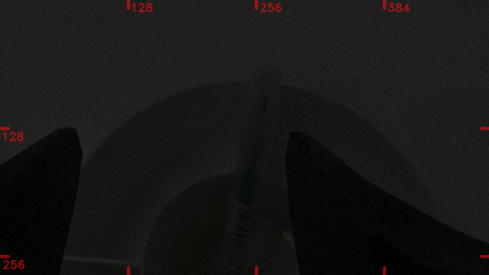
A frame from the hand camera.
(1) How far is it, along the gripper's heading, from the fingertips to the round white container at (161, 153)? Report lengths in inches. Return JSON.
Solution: {"answer_in": 2.0}
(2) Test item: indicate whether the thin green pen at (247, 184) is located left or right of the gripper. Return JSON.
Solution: {"answer": "right"}
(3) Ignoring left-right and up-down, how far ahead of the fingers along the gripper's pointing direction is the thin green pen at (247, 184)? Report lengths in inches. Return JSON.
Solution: {"answer_in": 0.6}
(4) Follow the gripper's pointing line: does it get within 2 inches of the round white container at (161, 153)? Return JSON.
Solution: {"answer": false}
